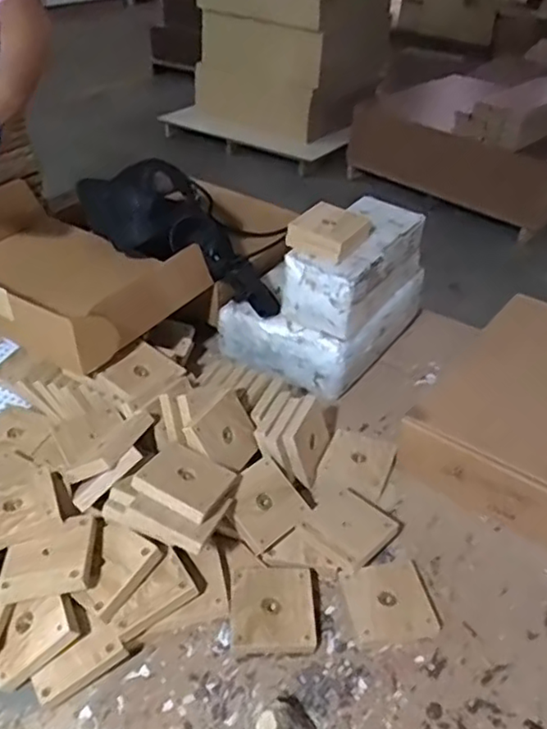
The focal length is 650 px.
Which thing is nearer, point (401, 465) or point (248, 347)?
point (401, 465)

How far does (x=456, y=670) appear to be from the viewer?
623mm

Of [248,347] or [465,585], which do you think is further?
[248,347]

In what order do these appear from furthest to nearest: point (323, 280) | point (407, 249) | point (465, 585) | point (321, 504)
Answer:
point (407, 249)
point (323, 280)
point (321, 504)
point (465, 585)

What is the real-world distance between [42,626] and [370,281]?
0.566m

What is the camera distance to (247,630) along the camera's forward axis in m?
0.632

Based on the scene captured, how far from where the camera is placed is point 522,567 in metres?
0.720

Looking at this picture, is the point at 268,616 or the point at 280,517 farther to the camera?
the point at 280,517

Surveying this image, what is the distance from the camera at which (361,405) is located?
947 millimetres

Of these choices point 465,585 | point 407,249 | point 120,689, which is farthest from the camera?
point 407,249

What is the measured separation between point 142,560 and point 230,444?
0.561 ft

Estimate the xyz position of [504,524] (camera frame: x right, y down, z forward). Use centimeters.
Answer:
(27.2, 18.8, 76.2)

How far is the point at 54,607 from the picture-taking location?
2.019ft

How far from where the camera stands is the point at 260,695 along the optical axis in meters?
0.600

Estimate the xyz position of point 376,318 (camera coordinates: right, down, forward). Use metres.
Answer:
(0.153, -0.068, 0.968)

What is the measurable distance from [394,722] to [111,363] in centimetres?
51.0

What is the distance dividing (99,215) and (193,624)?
2.049 ft

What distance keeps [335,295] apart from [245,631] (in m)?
0.430

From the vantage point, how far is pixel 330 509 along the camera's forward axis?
74.7cm

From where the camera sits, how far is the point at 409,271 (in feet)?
3.344

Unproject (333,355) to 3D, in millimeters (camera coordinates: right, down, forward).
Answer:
(84, -13, 907)

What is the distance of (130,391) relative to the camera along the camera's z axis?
0.801 metres

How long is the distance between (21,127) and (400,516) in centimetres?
79.9
